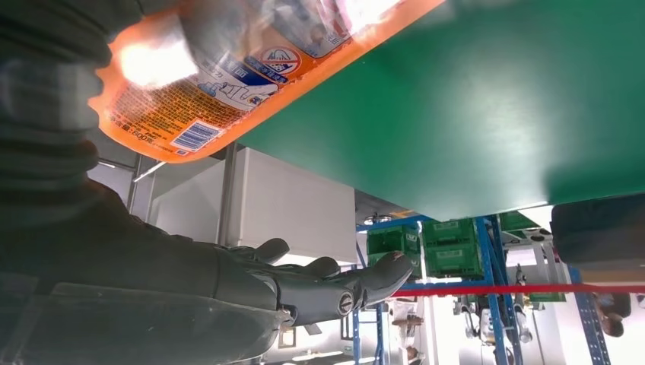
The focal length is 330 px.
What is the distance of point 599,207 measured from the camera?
1.761 feet

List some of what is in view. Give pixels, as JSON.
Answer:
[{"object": "orange bottle", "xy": [229, 76]}]
